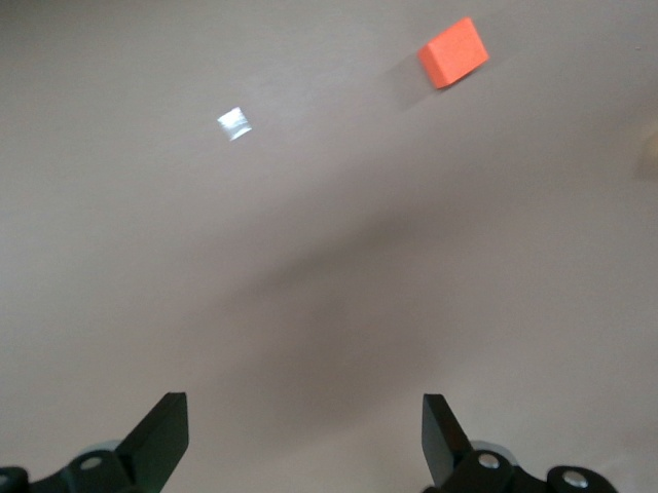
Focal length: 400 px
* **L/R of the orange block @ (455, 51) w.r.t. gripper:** right
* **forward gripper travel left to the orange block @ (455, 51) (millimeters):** 286
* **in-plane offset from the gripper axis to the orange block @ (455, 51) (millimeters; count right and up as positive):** [143, 253]
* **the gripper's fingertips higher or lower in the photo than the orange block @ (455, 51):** lower
